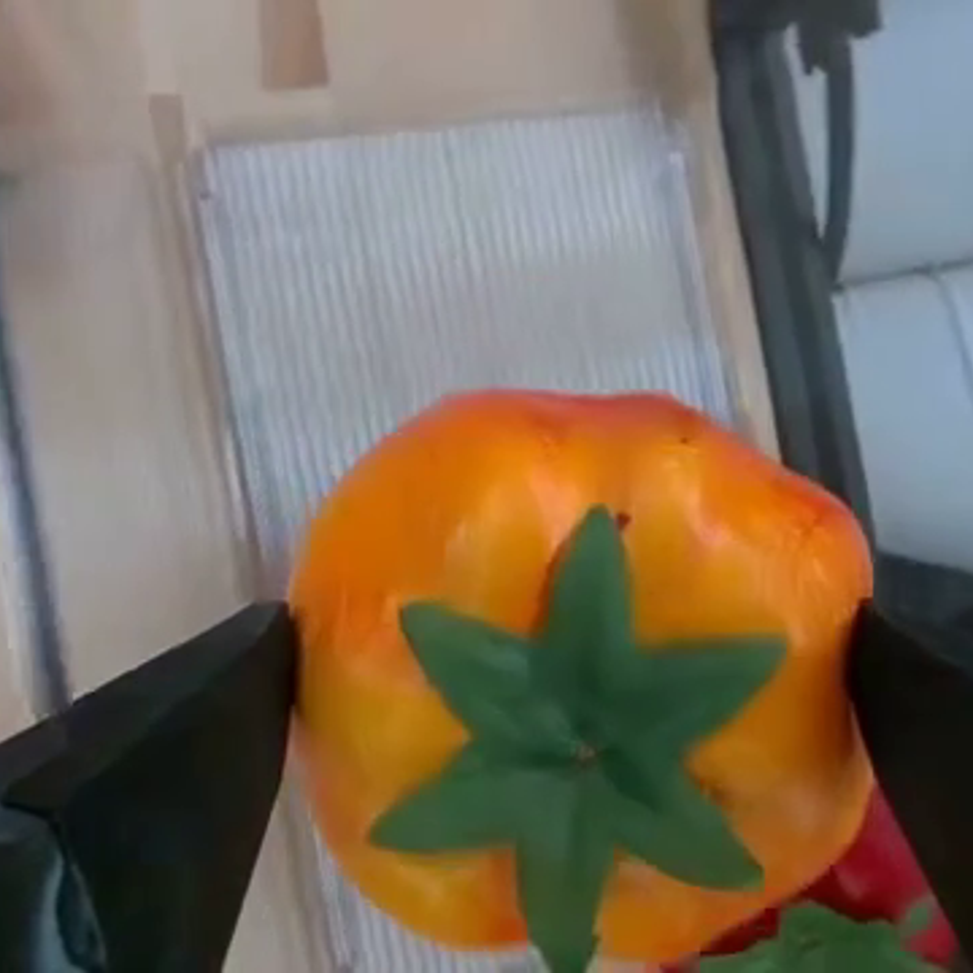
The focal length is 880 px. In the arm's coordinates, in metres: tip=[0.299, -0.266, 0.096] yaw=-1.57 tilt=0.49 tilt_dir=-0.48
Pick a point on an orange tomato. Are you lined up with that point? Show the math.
Orange tomato: at (579, 677)
Spot straight below the gripper: (572, 647)
Offset right in the picture ≈ -0.005 m
Offset up in the picture ≈ -0.002 m
Picture right, in the arm's axes = (cos(yaw), sin(yaw)) = (cos(-1.57), sin(-1.57)) = (0.001, -1.000)
Picture up, in the arm's axes = (-sin(yaw), cos(yaw)) = (1.000, 0.001)
Move = offset right × picture right + offset up × picture up = -0.005 × (0.001, -1.000) + (-0.002) × (1.000, 0.001) = (-0.002, 0.005) m
New position = tip + move = (0.299, -0.266) + (-0.002, 0.005) = (0.297, -0.261) m
Length of the move = √((-0.002)² + 0.005²) = 0.005 m
Lined up (within 0.02 m)? 0.005 < 0.02, so yes
